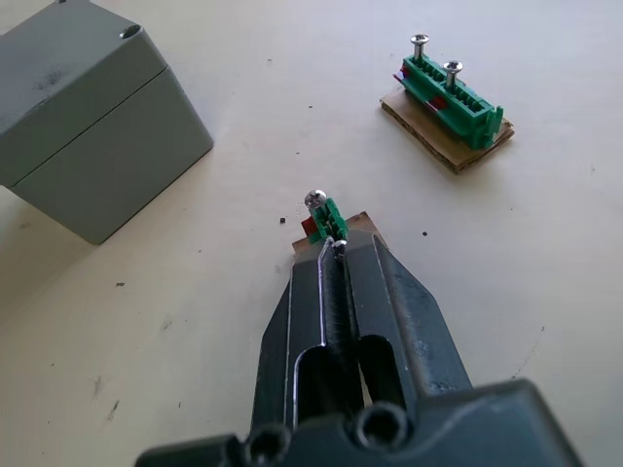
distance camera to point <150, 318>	13.2 centimeters
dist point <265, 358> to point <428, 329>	3.0 centimeters
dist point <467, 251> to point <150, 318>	10.8 centimeters
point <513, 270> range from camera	11.2 centimeters
